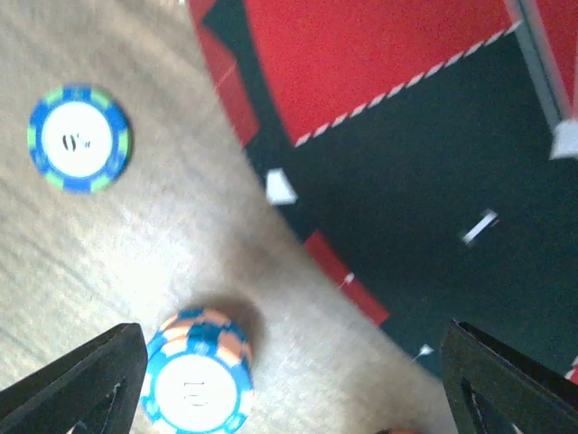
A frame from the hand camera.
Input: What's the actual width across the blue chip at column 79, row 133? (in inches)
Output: 1.6
